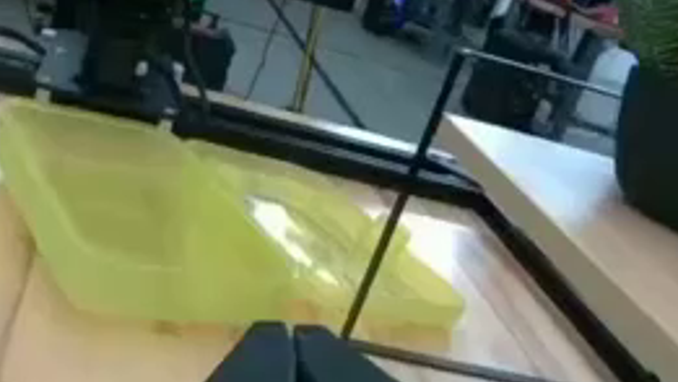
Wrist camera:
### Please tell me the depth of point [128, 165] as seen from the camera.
I'd say 59.9 centimetres.

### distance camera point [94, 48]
That's 70.1 centimetres.

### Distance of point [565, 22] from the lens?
Estimated at 441.9 centimetres.

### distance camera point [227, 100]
That's 83.8 centimetres.

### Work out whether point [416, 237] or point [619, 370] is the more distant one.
point [416, 237]

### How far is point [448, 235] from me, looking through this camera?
Maybe 73.8 centimetres.

